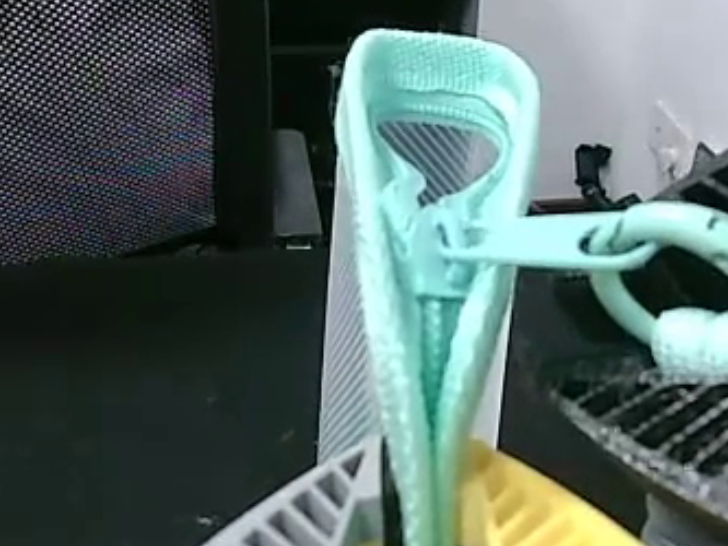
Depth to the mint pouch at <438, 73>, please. The depth is 20.2 centimetres.
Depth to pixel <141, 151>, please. The depth is 66.8 centimetres.
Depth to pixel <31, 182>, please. The depth is 66.4 centimetres.
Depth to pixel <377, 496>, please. The depth is 11.5 centimetres.
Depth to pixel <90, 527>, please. The depth is 35.5 centimetres.
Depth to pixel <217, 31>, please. The depth is 62.3 centimetres.
